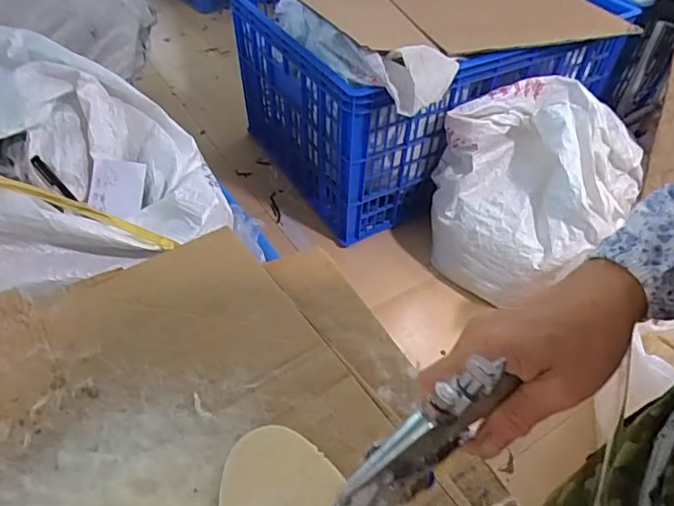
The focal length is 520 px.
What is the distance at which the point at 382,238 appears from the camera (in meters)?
1.517

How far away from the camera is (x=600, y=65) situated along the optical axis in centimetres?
158.2

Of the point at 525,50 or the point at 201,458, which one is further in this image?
the point at 525,50

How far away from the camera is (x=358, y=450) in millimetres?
388

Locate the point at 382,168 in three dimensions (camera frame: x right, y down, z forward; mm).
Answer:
(123, -226, 1402)

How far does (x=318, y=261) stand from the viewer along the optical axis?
552 mm

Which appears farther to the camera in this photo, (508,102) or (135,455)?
(508,102)

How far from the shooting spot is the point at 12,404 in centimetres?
40.1

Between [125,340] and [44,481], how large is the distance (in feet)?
0.392

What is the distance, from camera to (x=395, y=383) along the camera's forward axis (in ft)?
1.489

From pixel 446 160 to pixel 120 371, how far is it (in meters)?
1.170

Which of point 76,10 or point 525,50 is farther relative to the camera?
point 525,50

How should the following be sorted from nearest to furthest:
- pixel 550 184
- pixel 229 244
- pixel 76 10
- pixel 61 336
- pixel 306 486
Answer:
pixel 306 486
pixel 61 336
pixel 229 244
pixel 76 10
pixel 550 184

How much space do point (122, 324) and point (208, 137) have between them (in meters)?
1.512

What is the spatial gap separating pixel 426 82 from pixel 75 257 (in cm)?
86.5

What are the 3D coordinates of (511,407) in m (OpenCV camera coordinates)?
(0.091, 0.081, 0.274)

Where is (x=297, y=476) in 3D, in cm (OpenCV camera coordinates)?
(-2.7, 15.3, 35.9)

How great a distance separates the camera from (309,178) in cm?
159.8

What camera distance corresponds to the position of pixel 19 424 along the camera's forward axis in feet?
1.282

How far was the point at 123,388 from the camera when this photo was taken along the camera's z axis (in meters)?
0.411

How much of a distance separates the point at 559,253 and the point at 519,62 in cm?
51.4

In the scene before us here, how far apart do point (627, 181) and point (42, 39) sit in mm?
1307

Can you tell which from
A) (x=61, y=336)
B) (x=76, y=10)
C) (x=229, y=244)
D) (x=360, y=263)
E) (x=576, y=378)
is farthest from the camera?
(x=360, y=263)
